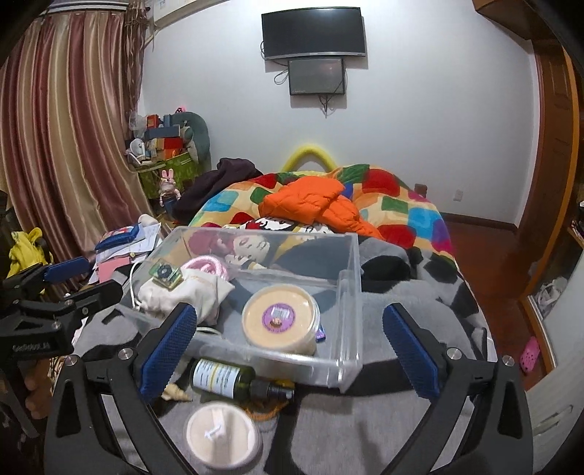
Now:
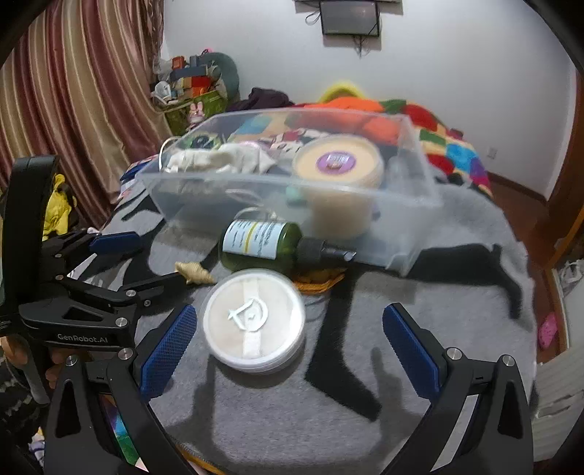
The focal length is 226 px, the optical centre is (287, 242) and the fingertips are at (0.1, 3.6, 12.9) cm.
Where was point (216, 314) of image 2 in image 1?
[195, 432]
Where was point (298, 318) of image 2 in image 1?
[253, 438]
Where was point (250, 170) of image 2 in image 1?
[209, 308]
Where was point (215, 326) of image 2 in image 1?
[196, 441]
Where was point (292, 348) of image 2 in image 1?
[251, 456]
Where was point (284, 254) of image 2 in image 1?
[240, 388]
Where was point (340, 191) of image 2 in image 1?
[280, 357]
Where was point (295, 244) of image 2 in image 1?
[248, 381]
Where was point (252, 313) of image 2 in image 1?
[220, 434]
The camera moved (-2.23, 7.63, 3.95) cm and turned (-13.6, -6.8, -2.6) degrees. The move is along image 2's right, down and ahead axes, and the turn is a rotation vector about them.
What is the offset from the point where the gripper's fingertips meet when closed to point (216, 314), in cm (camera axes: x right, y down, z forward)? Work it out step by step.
In image 1: (195, 432)
Lens distortion: too large to triangulate
Estimated depth ≈ 12.8 cm
Right of the camera ≈ -4.3 cm
Down from the camera ≈ 4.3 cm
From the fingertips = (right, down, depth) - fingertips = (-4.3, 4.3, 12.8) - (0.1, 3.6, 12.9) = (-4.4, 0.7, -0.1) cm
Between the fingers? maybe
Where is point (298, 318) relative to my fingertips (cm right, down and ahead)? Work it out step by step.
In image 1: (253, 438)
Lens distortion: too large to triangulate
Estimated depth ≈ 12.1 cm
Right of the camera = (x - centre x) × depth / focal length = (298 - 287) × 12.1 / 226 = 0.6 cm
Down from the camera = (y - centre y) × depth / focal length = (318 - 242) × 12.1 / 226 = 4.1 cm
From the fingertips = (right, down, depth) - fingertips = (0.6, 4.1, 12.1) - (0.1, 3.6, 12.9) = (0.5, 0.5, -0.8) cm
Between the fingers? yes
